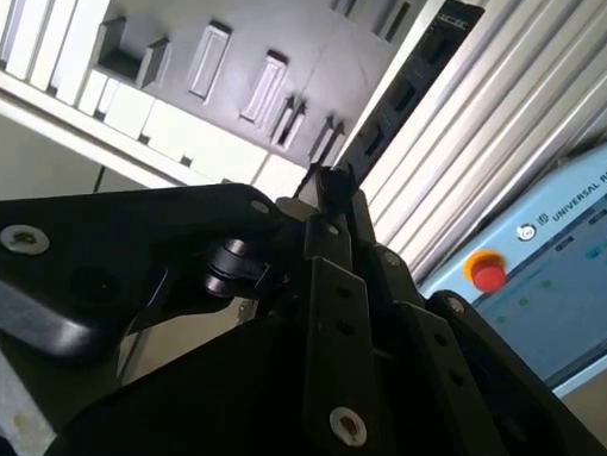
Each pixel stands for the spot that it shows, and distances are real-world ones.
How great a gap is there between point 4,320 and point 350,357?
0.05 metres

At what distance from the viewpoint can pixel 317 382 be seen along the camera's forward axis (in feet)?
0.22

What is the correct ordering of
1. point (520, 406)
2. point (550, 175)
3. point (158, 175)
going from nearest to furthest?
point (520, 406), point (550, 175), point (158, 175)

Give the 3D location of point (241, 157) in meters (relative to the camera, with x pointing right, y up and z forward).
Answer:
(-0.054, 0.061, 0.412)

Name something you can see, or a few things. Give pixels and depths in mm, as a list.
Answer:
- grey holder tray (238, 8): 346 mm
- teach pendant (582, 282): 437 mm

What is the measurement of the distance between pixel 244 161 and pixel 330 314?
343 mm

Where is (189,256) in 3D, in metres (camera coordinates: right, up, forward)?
(-0.023, -0.006, 0.098)

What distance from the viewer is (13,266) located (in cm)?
6.7

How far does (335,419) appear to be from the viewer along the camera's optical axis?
6.3 centimetres

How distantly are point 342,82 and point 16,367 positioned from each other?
342 mm

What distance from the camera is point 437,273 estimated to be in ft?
1.44

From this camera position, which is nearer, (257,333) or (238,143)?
(257,333)

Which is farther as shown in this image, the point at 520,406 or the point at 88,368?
the point at 520,406

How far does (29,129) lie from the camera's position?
1.329 feet

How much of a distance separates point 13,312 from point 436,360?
2.62 inches

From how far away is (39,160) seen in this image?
1.377 ft

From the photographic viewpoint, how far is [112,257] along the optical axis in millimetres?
77

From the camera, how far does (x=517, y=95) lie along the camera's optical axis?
0.38 metres
